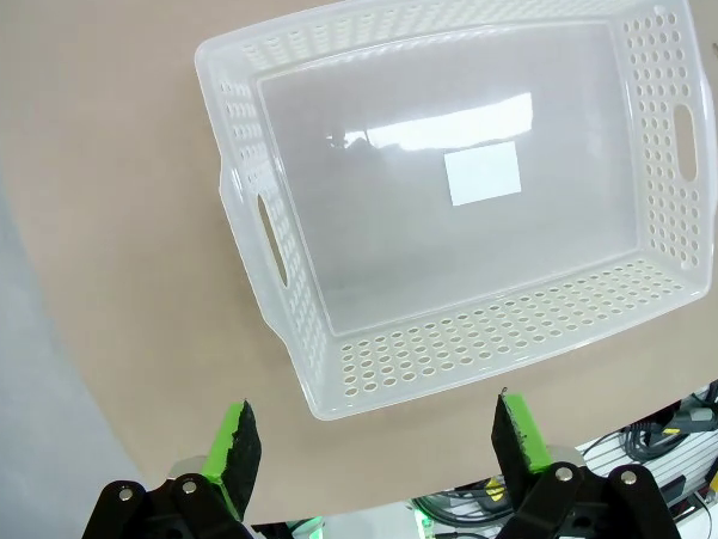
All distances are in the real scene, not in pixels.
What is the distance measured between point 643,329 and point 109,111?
0.461 metres

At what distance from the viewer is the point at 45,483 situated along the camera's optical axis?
1.416 metres

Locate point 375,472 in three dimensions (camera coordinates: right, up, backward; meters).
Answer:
(0.015, -0.180, -0.355)

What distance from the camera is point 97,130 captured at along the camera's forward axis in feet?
0.816

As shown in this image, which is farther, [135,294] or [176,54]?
[135,294]

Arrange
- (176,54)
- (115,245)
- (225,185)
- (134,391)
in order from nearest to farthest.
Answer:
(225,185) → (176,54) → (115,245) → (134,391)

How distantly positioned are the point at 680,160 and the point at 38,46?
50.7 cm

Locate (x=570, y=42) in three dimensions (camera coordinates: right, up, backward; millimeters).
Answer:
(146, 159, -247)

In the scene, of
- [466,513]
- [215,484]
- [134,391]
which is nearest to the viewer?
[215,484]

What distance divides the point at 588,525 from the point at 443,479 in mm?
314

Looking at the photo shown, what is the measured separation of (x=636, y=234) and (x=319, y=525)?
1.767 feet

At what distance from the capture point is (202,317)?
298 mm

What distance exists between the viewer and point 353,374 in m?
0.268

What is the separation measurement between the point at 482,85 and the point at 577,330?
0.168 metres

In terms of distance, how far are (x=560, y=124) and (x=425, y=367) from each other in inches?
7.44

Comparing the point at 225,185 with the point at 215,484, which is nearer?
the point at 215,484

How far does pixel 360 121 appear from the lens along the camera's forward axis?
26.1cm

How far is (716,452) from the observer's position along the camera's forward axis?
0.637 m

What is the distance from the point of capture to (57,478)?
139.0 cm

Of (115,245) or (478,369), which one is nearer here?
(478,369)

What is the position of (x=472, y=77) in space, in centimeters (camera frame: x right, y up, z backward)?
(7.3, 12.5, -25.5)

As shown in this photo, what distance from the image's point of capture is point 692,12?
236mm

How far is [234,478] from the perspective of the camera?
108 mm
